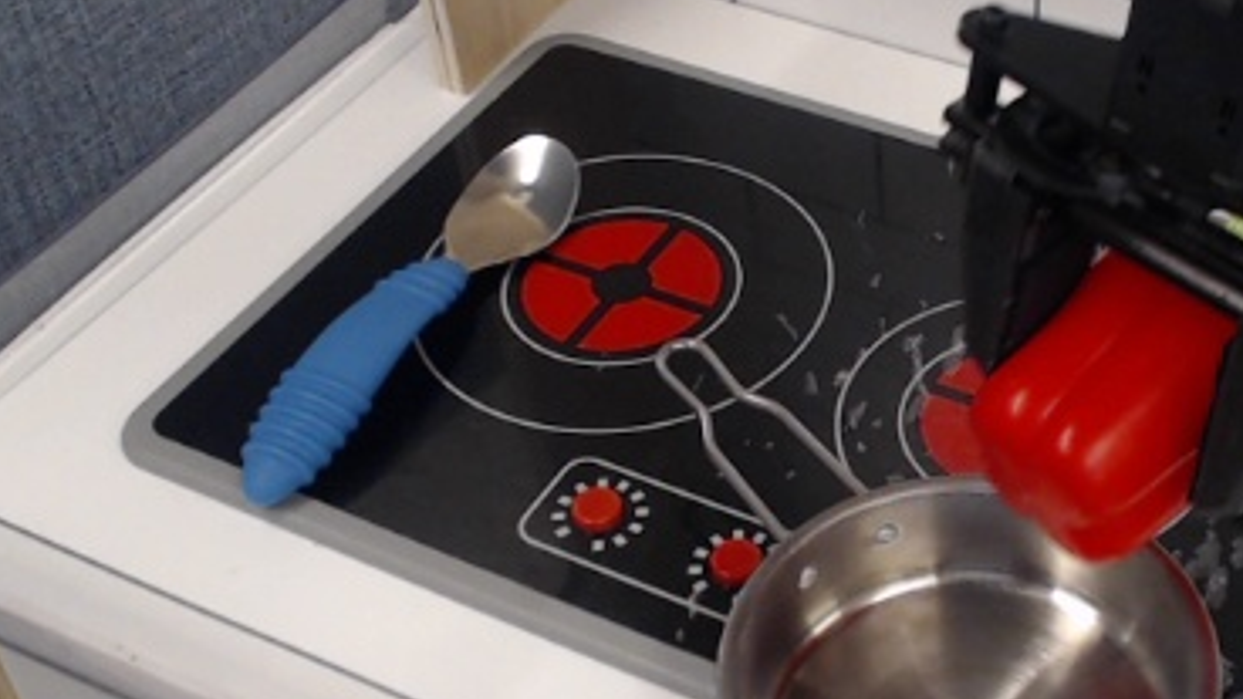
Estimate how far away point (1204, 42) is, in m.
0.33
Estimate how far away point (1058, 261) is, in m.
0.39
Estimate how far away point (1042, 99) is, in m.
0.37
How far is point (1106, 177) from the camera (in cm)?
37.0
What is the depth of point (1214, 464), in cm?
36.9
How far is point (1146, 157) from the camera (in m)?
0.34
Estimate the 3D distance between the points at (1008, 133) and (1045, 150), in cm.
0.8
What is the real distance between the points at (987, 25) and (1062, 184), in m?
0.03
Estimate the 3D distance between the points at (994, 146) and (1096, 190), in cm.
2.0
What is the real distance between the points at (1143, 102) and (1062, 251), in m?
0.05
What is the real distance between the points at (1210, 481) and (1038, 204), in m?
0.06
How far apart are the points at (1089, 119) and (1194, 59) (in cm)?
2.7
